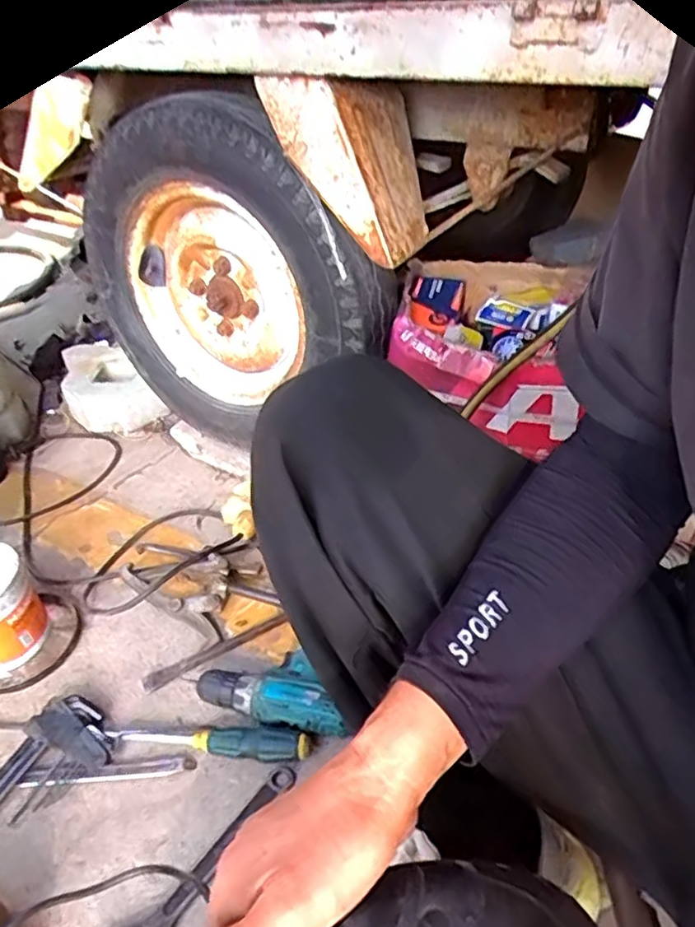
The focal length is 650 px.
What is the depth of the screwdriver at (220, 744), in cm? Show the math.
Edge pixels: (107, 737), (310, 737)
Physical size across the line of sight ≈ 22.6 cm
Apparent size = 310 − 107 = 203 px
Depth = focal length × physical size / apparent size = 650 × 22.6 / 203 = 72.4 cm
